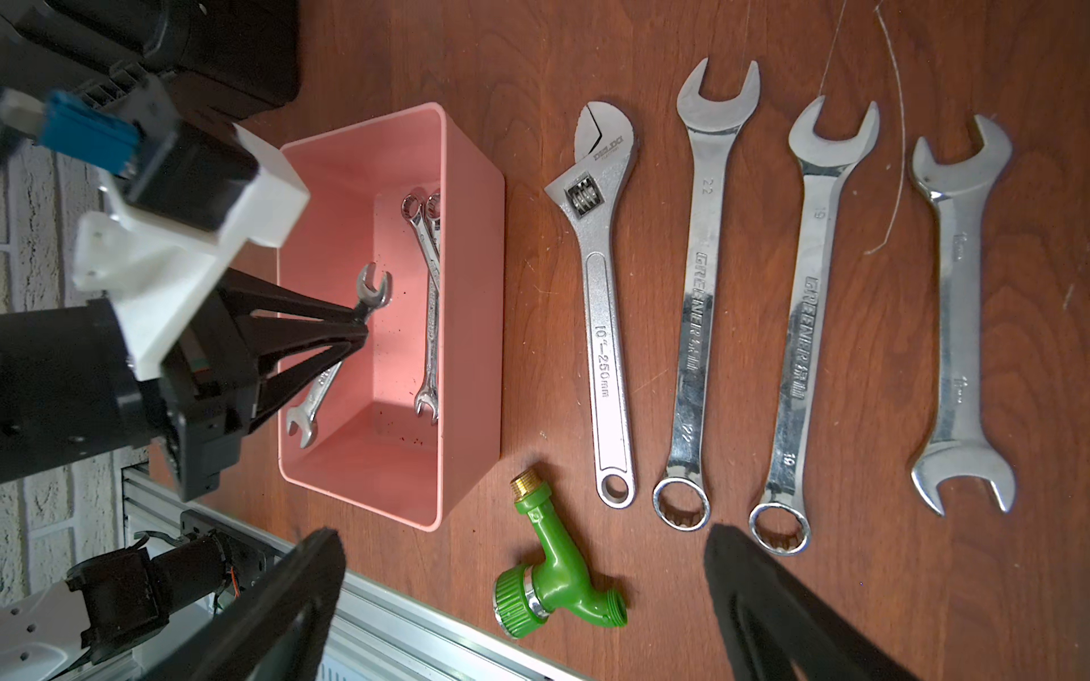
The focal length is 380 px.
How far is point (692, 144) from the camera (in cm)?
22.0
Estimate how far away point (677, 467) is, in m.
0.23
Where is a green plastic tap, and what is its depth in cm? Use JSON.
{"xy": [554, 565], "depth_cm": 25.5}
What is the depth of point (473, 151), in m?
0.24
